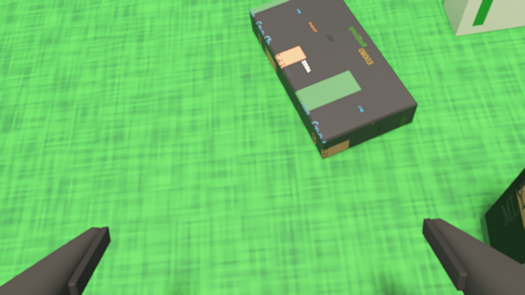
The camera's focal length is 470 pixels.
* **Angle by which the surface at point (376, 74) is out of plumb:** 90 degrees
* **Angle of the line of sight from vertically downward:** 30 degrees
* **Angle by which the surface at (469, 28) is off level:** 90 degrees
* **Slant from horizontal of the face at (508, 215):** 90 degrees
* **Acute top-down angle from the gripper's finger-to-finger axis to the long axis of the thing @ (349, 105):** 69 degrees
